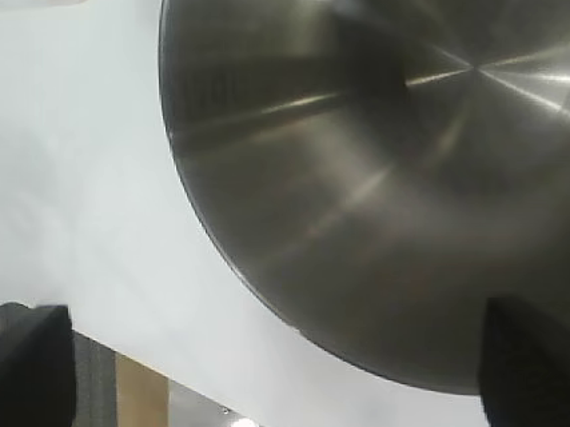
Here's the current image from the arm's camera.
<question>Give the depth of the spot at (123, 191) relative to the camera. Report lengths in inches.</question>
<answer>The depth is 15.1 inches.</answer>
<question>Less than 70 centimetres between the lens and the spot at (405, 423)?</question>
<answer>Yes</answer>
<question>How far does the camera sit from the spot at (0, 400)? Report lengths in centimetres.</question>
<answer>The depth is 9.3 centimetres.</answer>
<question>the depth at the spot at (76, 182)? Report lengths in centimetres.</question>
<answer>It's about 39.8 centimetres away.</answer>
